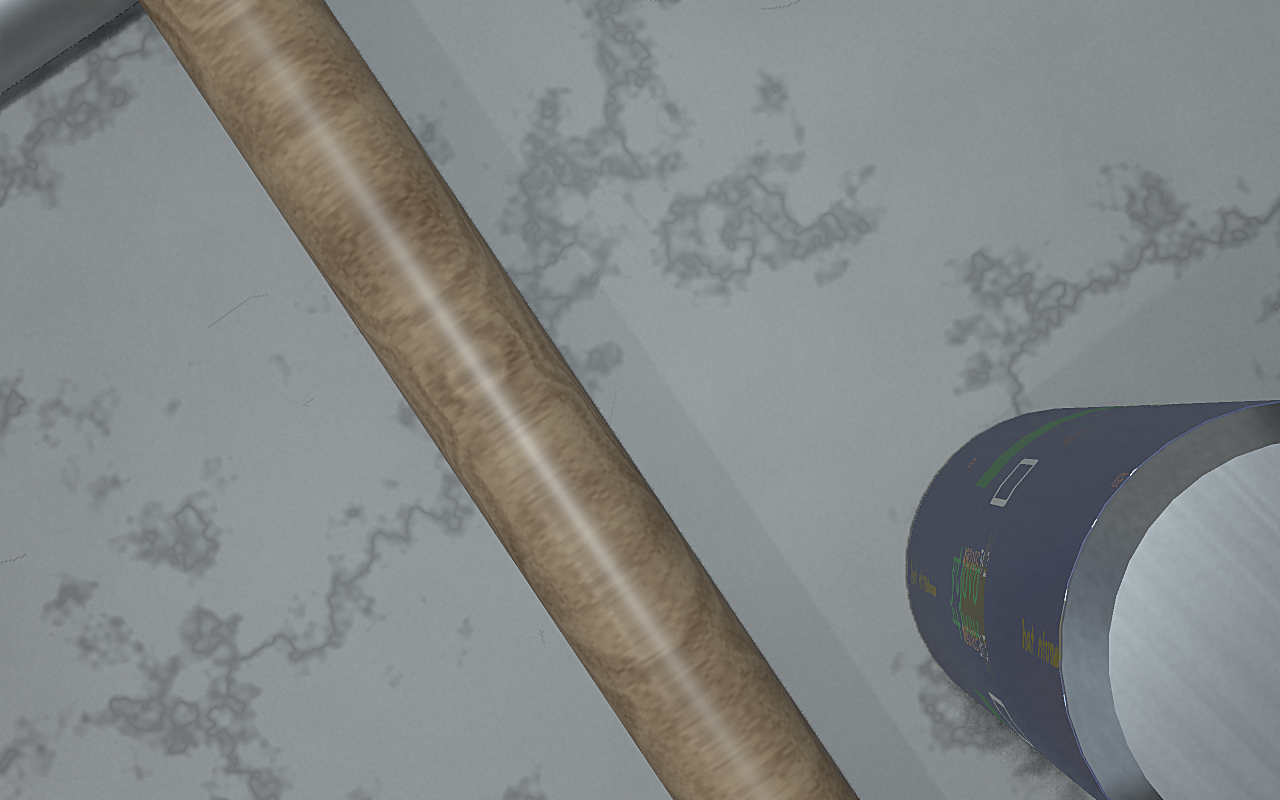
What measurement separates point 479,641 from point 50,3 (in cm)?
12.4

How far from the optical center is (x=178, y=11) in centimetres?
32.6

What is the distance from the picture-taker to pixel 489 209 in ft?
1.15

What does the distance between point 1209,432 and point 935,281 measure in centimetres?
13.4

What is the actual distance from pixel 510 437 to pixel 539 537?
0.02 meters

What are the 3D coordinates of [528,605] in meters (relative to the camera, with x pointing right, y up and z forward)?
(-0.019, -0.034, 0.348)

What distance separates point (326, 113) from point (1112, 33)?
13.2cm

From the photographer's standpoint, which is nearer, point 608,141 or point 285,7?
point 285,7

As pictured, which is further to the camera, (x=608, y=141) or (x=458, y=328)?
(x=608, y=141)

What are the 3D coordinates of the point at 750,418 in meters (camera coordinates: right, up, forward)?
(0.019, -0.003, 0.349)

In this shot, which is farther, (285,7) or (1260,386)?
(1260,386)

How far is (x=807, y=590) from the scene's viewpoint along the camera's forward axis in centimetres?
34.8

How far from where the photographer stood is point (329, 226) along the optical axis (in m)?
0.33

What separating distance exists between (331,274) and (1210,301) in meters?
0.15

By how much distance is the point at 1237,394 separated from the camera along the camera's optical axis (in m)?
0.35

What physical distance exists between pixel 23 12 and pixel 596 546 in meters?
0.12

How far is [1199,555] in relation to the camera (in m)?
0.21

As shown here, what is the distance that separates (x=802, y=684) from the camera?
1.143 feet

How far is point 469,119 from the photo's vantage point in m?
0.35

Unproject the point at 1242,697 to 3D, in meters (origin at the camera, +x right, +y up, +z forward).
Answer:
(0.062, -0.031, 0.214)

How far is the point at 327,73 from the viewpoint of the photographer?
1.069 ft
